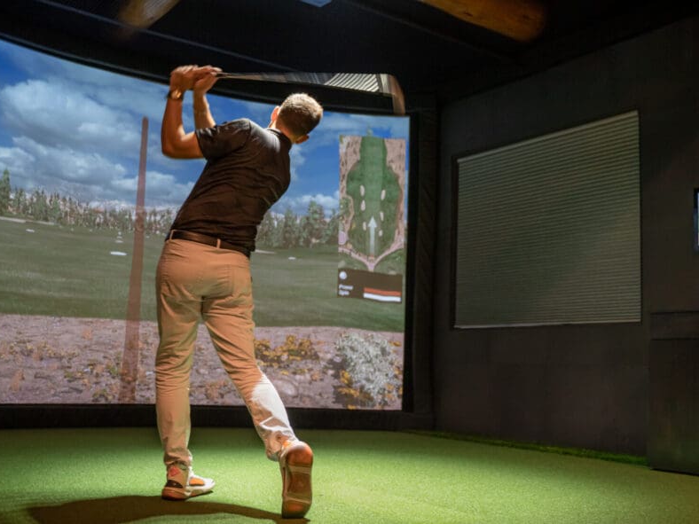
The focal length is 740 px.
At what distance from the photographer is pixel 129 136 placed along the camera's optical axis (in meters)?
6.11

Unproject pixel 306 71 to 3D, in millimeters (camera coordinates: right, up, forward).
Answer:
(-371, 1642, 6349)

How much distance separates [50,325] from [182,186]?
160 cm

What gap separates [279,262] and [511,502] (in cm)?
390

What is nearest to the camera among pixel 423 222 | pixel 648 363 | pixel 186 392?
pixel 186 392

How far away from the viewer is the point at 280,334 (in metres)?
6.36

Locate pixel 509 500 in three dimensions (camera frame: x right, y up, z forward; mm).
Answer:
(655, -976, 3022)

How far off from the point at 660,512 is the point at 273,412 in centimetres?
155

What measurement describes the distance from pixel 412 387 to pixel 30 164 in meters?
3.60

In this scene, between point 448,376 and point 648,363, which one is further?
point 448,376

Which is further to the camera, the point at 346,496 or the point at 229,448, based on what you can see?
the point at 229,448

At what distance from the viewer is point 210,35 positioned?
569cm

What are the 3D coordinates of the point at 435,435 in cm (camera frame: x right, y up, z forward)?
(69, -138, 588)

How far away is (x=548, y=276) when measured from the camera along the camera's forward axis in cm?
560

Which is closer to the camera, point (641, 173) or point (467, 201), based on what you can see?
point (641, 173)

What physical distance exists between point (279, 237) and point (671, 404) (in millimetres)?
3670

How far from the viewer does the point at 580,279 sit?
5.37 m

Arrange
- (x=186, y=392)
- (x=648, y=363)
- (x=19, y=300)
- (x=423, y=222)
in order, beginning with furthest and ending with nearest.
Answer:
(x=423, y=222), (x=19, y=300), (x=648, y=363), (x=186, y=392)

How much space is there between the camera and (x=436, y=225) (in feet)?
21.5

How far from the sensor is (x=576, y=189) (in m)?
5.48

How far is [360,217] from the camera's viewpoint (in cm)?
664

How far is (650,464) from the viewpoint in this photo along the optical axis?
4.12 meters

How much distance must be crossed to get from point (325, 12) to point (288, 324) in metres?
2.61
